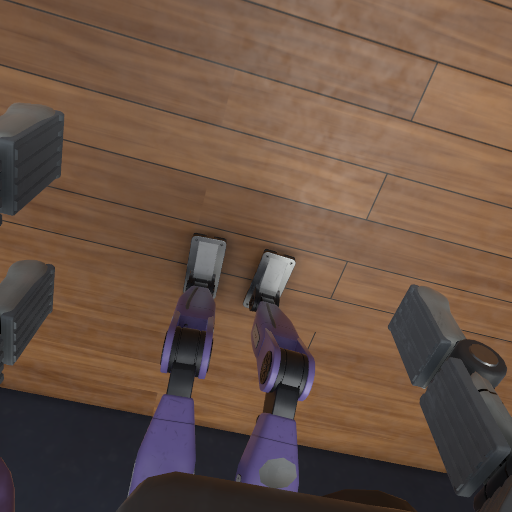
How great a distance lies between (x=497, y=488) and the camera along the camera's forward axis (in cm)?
10.7

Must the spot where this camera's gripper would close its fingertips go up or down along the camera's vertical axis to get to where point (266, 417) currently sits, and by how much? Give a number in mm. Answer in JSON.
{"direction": "down", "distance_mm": 298}

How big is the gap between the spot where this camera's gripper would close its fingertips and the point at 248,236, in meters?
1.136

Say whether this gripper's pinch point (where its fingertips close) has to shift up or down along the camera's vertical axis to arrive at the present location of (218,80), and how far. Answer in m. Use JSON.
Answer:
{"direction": "up", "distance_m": 0.419}

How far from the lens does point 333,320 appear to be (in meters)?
1.441

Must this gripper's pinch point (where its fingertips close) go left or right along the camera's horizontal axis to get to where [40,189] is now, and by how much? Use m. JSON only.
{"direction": "left", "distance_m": 0.053}

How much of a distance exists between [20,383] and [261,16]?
56.00 inches

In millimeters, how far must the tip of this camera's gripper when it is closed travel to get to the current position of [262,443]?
748

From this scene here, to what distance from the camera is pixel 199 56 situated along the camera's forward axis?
41.20 inches

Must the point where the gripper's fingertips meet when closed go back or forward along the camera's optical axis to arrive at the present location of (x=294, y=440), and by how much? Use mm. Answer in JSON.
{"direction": "forward", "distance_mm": 687}

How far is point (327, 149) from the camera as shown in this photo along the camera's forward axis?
1.156 meters

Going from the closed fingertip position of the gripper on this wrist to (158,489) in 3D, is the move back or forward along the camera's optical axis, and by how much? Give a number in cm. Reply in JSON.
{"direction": "back", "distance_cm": 13.1}

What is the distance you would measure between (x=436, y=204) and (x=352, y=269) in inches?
11.52

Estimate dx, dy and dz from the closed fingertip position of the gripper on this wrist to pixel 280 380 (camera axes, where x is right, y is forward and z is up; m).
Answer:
(0.053, 0.717, -0.233)

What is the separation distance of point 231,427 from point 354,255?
84.5cm

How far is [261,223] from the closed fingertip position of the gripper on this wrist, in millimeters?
1117

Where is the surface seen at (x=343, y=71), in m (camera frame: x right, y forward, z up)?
(0.204, 1.059, 0.429)

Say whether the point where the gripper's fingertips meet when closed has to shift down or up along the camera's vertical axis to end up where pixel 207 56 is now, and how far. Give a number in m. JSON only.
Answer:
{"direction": "up", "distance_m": 0.464}

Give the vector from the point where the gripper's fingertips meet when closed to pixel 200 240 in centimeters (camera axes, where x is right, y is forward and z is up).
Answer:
(-14.8, 111.5, 4.9)

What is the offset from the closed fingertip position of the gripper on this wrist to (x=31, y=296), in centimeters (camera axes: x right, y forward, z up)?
(-6.4, -1.1, -0.7)
